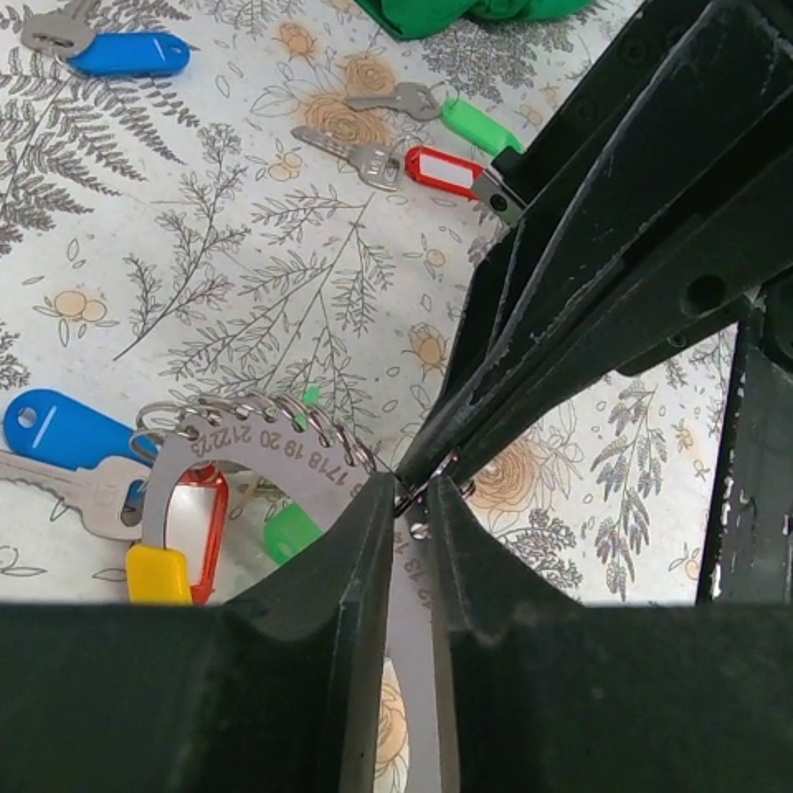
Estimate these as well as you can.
- Compute the depth of the green tag at pixel (461, 116) in camera coordinates. (in m) No need to be exact. Answer in JSON.
- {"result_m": 0.33}
- Measure the blue-tagged key at pixel (157, 53) for me, longest side. (in m) No need to be exact. Answer in JSON.
- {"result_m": 0.04}
- Distance of the red-tagged key at pixel (436, 169) from the lens (m)? No need to be exact. Answer in JSON.
- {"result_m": 0.31}
- Give me the range from the camera to the blue-tagged key at pixel (157, 53). (in m) No need to be exact. Answer in JSON.
- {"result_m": 0.27}
